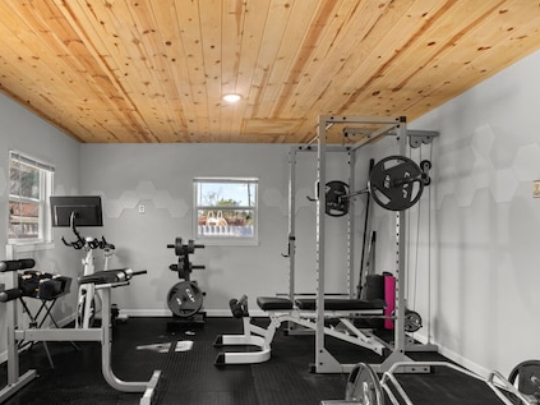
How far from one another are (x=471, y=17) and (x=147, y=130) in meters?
3.42

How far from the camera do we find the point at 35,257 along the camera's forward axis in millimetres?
3547

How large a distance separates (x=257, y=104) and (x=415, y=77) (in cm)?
136

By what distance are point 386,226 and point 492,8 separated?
9.82ft

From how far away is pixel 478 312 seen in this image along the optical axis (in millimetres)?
3347

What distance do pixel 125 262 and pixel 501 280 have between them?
165 inches

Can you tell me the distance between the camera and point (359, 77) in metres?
3.19

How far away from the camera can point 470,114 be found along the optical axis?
356 centimetres

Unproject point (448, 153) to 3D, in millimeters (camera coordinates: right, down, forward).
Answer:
(1660, -446, 3855)

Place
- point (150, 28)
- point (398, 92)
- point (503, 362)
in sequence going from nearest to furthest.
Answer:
1. point (150, 28)
2. point (503, 362)
3. point (398, 92)

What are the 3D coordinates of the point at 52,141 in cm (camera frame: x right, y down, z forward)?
(-256, -72, 412)

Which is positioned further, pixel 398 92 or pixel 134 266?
pixel 134 266

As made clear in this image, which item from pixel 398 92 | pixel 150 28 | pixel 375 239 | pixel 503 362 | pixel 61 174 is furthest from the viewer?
pixel 375 239

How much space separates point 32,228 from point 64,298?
0.99 m

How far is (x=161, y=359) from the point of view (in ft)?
10.9

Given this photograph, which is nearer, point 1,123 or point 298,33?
point 298,33

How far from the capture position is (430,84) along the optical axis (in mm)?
3446

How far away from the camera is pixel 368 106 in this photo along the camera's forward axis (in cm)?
398

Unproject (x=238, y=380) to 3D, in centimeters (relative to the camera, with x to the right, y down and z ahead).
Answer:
(-27, 145, 294)

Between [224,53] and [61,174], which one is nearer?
[224,53]

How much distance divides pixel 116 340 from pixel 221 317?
1520mm

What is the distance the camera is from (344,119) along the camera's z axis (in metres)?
3.20

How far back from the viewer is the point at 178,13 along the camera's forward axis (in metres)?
2.11
